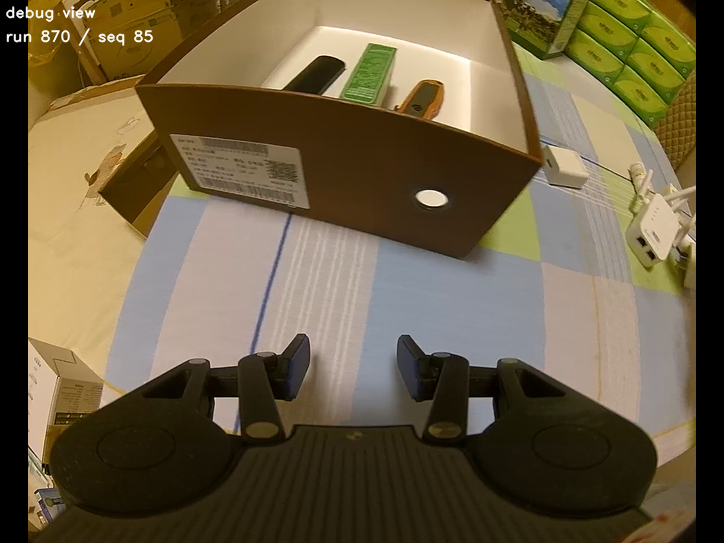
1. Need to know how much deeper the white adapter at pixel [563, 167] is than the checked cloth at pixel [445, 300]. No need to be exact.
4 centimetres
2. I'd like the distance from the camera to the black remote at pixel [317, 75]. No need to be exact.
30 centimetres
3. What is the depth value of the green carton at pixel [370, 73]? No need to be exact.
24 centimetres
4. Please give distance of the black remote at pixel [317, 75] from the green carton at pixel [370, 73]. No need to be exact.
9 centimetres
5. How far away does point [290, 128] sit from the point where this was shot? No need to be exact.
16 centimetres
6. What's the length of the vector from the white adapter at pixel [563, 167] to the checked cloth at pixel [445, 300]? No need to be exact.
21 centimetres
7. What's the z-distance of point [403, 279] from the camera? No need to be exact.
23 centimetres
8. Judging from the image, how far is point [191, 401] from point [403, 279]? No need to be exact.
18 centimetres
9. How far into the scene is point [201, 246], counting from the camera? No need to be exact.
23 centimetres
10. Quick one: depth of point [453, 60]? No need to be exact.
36 centimetres
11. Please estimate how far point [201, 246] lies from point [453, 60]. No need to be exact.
41 centimetres
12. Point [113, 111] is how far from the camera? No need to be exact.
68 centimetres
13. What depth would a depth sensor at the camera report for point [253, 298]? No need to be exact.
21 centimetres
